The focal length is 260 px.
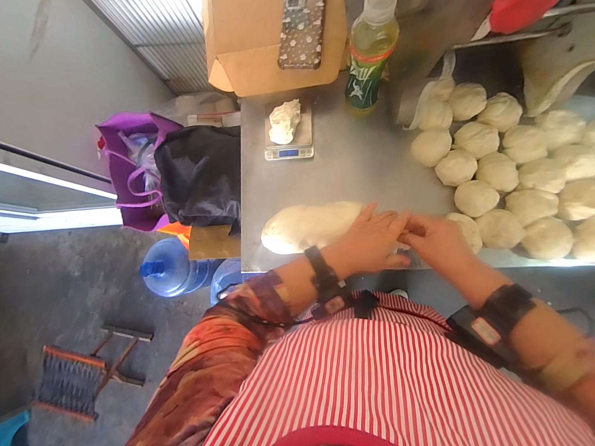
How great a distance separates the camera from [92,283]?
141.3 cm

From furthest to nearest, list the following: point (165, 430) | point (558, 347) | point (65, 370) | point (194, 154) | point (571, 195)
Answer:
1. point (65, 370)
2. point (194, 154)
3. point (571, 195)
4. point (558, 347)
5. point (165, 430)

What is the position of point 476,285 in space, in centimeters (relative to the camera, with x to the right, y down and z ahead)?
(23.2, 8.1, 33.3)

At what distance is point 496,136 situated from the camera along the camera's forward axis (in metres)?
0.465

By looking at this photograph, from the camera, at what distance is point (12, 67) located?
592 millimetres

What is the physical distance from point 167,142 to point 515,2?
72.7 cm

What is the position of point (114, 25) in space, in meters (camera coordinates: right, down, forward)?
(-0.605, -0.655, 0.848)

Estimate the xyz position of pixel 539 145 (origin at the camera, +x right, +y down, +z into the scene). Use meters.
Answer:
(0.428, -0.137, 0.454)

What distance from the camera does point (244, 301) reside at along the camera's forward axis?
0.345 meters

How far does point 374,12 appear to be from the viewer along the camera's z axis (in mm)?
339

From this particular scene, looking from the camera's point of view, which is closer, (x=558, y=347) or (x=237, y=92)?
(x=558, y=347)

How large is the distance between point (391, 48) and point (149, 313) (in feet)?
5.084

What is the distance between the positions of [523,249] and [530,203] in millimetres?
81

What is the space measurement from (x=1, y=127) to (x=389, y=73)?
0.850 metres

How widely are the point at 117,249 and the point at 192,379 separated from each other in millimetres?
1497

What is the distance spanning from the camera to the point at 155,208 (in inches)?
33.04

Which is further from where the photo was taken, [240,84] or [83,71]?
[83,71]

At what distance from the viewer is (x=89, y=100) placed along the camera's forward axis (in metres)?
0.790

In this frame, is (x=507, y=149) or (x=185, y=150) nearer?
(x=507, y=149)

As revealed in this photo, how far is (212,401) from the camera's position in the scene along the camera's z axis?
8.54 inches

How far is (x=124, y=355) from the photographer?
4.154 feet

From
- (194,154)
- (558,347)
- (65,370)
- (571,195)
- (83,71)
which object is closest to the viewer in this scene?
(558,347)

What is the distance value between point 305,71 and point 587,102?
60.2 centimetres
